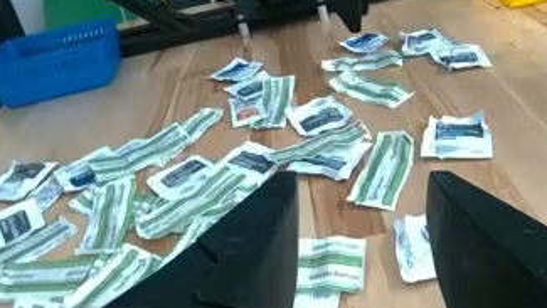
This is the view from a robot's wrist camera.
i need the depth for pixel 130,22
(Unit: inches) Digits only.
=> 30.6
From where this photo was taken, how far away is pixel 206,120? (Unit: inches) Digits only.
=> 20.5
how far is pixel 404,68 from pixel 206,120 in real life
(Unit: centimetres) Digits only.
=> 19.8
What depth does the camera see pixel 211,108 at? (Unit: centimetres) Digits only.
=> 54.0
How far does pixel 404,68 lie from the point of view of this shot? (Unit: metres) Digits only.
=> 0.522
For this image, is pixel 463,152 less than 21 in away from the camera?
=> Yes.
